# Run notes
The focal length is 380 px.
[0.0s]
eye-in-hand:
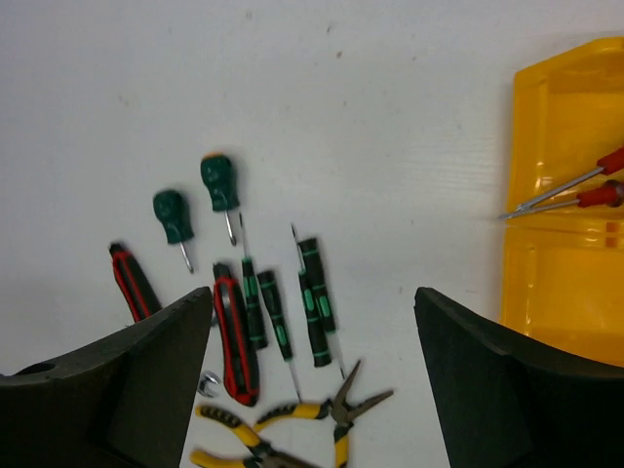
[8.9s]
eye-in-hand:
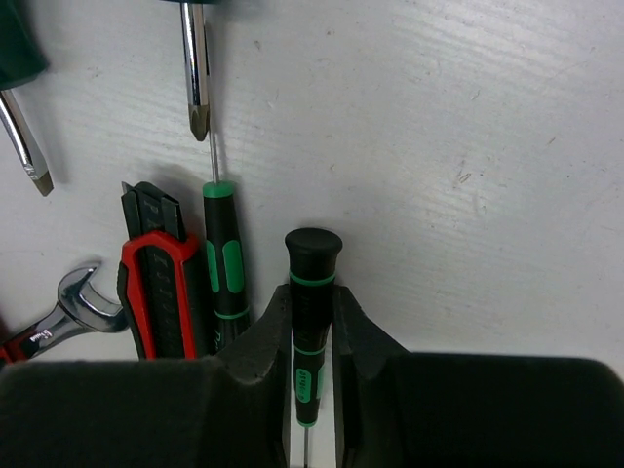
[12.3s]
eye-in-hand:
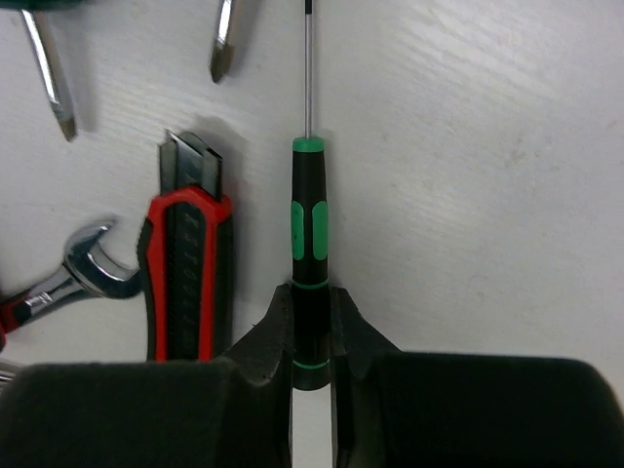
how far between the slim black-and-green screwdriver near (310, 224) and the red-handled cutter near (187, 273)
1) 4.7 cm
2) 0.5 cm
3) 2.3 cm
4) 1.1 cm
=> 1
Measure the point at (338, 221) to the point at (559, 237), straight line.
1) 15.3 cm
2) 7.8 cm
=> 2
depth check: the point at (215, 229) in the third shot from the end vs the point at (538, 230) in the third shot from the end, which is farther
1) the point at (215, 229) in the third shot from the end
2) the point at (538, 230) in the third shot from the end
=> 1
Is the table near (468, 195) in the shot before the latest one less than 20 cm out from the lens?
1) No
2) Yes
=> 2
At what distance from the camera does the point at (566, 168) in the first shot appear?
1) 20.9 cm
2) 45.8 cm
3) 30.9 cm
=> 3
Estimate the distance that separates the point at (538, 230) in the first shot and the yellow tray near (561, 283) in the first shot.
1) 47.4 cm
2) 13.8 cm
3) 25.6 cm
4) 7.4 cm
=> 4
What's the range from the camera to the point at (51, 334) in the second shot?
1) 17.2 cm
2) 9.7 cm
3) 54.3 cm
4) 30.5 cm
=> 1
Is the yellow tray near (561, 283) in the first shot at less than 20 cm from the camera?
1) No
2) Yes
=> 1
